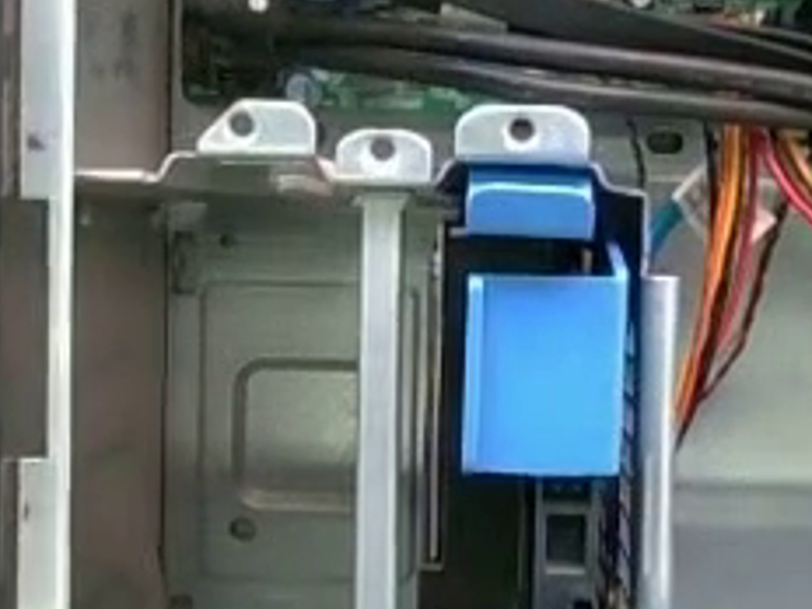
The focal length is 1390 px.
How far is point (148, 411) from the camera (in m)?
0.313
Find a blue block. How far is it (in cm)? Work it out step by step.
Location: (547, 337)
Opposite edges: (540, 473), (548, 278)
Size in the image = √((548 - 540)² + (473 - 278)²) = 195 px
Real size ≈ 2.5 cm
Depth = focal length × real size / size in the image = 1390 × 2.5 / 195 = 17.8 cm
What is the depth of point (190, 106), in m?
0.319
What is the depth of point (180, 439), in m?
0.332
